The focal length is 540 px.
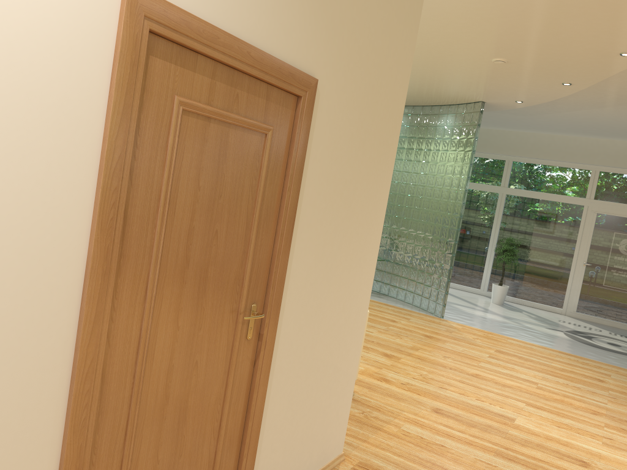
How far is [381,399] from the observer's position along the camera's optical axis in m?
4.58

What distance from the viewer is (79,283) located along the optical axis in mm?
1523

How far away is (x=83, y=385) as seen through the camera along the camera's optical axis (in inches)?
62.1

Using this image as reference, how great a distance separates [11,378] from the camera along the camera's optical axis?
4.59 feet

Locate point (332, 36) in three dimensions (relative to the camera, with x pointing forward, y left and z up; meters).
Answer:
(2.40, -0.08, 0.88)

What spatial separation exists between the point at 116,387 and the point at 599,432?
4.43 m

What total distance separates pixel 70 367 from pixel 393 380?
13.0ft

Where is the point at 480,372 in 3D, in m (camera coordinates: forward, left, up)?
(5.86, -1.81, -1.48)

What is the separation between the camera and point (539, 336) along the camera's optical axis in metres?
8.32

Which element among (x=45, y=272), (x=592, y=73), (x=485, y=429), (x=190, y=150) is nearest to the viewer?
(x=45, y=272)

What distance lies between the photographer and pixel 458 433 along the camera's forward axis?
414cm

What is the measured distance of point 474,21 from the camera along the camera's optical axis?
484 centimetres

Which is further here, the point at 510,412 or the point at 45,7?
the point at 510,412

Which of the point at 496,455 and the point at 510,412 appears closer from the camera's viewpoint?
the point at 496,455

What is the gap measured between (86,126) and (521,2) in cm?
388

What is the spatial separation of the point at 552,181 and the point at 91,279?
432 inches

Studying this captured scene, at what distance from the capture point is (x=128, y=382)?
176 cm

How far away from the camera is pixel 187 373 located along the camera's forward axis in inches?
79.1

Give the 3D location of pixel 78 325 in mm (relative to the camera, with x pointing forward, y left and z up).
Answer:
(1543, 669, -257)

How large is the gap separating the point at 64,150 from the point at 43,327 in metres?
0.47

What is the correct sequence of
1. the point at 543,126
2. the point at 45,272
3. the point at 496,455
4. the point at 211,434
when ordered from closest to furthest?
the point at 45,272 → the point at 211,434 → the point at 496,455 → the point at 543,126

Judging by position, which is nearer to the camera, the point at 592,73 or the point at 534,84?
the point at 592,73

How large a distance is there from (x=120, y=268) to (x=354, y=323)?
1.82m
